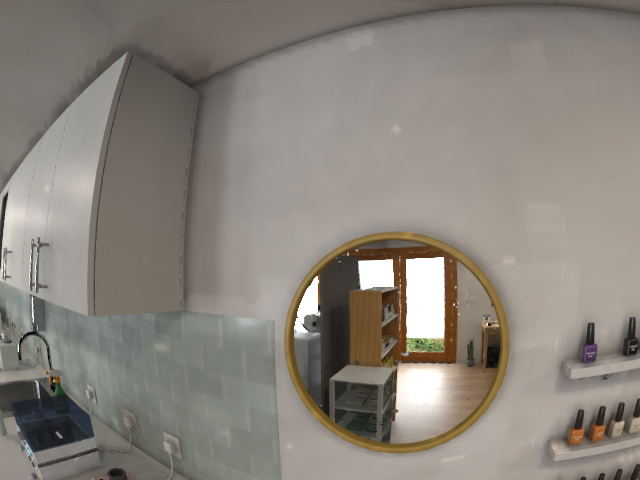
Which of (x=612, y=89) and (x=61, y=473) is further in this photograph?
(x=61, y=473)

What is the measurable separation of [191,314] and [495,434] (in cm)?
79.3

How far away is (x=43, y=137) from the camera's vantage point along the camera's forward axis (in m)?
0.911

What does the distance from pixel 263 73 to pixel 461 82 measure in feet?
1.738

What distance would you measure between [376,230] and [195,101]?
70.8cm

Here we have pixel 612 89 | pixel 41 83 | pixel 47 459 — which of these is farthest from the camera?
pixel 41 83

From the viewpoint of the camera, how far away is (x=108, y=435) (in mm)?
914

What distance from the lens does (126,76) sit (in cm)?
61.8

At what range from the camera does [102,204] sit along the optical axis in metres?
0.584

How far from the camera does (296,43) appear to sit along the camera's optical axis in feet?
2.433

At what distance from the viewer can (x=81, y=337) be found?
110.5 centimetres

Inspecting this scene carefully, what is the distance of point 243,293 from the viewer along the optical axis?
721 mm

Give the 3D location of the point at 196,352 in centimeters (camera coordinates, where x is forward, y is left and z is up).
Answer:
(76.9, 34.0, -31.0)

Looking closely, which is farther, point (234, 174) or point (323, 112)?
point (234, 174)

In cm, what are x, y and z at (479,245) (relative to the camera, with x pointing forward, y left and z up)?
(51.9, -29.4, -1.0)

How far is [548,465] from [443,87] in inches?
32.84

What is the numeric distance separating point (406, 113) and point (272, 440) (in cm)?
82.0

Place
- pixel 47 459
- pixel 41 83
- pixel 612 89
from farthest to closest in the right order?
pixel 41 83
pixel 47 459
pixel 612 89

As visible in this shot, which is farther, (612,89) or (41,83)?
(41,83)

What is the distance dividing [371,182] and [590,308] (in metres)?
0.512

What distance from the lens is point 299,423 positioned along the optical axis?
2.054 feet

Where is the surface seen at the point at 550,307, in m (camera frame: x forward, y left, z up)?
(0.449, -0.422, -0.124)

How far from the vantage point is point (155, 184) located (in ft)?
2.400
